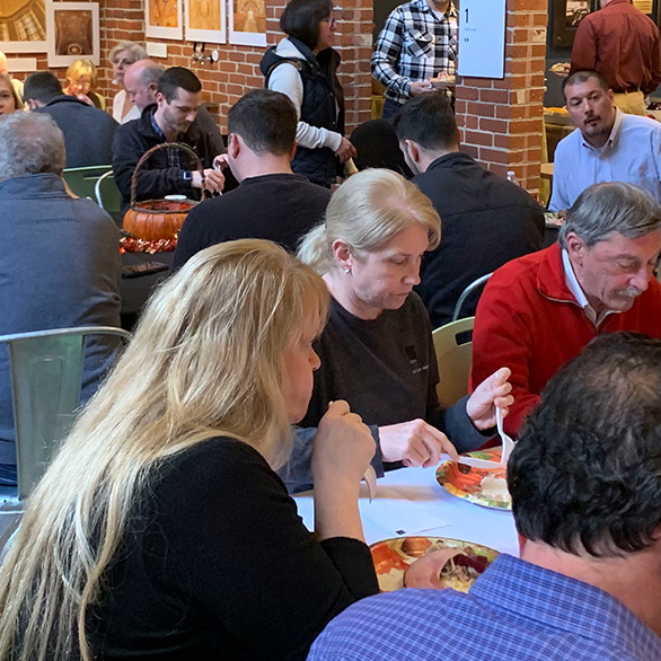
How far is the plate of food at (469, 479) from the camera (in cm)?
241.0
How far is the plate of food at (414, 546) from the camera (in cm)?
200.8
